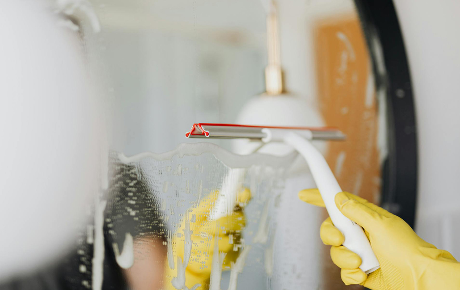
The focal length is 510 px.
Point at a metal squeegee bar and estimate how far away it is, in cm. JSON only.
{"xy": [257, 131], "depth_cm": 55.2}
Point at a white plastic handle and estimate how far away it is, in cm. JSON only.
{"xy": [328, 198], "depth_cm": 51.8}
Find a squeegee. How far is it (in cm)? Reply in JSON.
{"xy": [315, 167], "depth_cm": 53.9}
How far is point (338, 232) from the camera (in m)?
0.507
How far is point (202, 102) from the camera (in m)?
0.561
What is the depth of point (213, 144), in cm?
55.1
